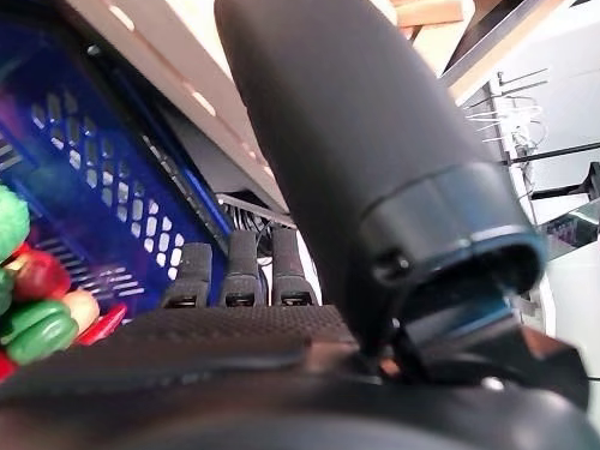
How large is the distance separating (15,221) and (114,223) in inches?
4.14

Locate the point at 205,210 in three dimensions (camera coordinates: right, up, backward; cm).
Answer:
(-11.0, 1.7, -41.6)

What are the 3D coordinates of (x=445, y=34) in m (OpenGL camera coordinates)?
(0.193, 0.255, -0.489)

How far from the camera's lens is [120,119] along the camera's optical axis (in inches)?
13.66

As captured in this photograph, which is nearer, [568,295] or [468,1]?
[468,1]

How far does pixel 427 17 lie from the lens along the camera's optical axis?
1.663ft

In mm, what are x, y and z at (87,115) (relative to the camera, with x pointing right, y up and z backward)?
(-215, 110, -351)

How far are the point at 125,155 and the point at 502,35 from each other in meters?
0.503

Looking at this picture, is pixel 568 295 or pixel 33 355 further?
pixel 568 295

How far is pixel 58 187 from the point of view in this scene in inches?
16.63

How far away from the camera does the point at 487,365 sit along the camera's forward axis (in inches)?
2.35

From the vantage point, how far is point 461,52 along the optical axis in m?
0.509

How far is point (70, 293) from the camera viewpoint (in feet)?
1.602

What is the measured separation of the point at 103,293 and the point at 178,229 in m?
0.186

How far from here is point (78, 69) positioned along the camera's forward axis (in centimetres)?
31.3

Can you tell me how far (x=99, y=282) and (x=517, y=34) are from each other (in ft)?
2.173

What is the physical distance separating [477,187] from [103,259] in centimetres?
52.7

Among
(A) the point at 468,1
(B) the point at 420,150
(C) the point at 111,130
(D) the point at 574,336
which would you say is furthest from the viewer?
(D) the point at 574,336

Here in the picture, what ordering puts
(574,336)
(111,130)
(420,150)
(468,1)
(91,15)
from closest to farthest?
(420,150) → (91,15) → (111,130) → (468,1) → (574,336)

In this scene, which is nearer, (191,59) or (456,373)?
(456,373)

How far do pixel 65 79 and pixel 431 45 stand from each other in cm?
44.0

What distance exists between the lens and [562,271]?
1.846 m

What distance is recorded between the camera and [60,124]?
1.194 ft
